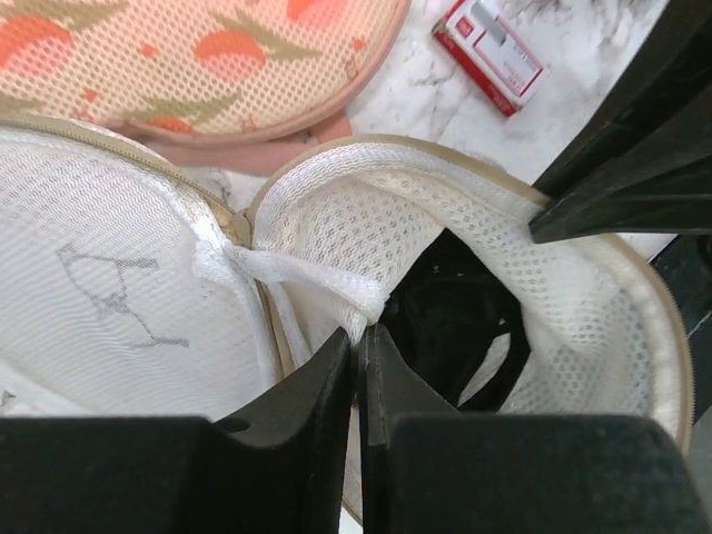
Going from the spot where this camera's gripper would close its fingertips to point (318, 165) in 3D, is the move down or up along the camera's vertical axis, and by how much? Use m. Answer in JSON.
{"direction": "up", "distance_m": 0.050}

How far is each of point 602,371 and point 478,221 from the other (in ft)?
0.270

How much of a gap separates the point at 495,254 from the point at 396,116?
129 mm

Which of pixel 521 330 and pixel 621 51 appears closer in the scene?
pixel 521 330

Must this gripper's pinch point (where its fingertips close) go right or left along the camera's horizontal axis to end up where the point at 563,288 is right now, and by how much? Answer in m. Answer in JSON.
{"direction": "right", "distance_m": 0.085}

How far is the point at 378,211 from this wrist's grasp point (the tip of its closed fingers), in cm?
3.9

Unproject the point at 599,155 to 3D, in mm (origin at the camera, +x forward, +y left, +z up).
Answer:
(160, -83, 38)

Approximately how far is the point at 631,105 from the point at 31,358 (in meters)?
0.258

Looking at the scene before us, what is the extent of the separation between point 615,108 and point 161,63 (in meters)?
0.181

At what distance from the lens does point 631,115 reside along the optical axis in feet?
0.476

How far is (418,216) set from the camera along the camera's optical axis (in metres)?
0.165

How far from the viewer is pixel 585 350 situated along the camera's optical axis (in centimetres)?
19.9

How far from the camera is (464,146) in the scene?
0.970 ft

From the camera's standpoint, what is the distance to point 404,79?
0.934ft

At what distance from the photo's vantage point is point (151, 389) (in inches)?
8.68

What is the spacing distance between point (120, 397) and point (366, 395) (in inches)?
7.04

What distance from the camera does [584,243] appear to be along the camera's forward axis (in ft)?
0.598

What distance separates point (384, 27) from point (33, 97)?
0.153 metres

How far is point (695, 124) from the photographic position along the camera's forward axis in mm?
123

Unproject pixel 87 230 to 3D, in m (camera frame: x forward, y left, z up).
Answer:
(0.189, 0.102, 0.014)

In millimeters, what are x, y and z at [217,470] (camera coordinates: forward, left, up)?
(34, 10, -14)

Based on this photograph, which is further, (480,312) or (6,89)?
(480,312)

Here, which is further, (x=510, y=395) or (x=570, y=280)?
(x=510, y=395)

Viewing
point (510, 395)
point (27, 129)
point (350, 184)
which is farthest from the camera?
point (510, 395)

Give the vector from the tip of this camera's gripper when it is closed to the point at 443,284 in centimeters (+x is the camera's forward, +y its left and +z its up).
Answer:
(8.9, -4.3, 1.2)

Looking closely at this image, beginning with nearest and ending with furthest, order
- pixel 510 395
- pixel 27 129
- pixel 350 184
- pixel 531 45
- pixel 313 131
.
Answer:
1. pixel 350 184
2. pixel 27 129
3. pixel 510 395
4. pixel 313 131
5. pixel 531 45

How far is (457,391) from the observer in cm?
24.1
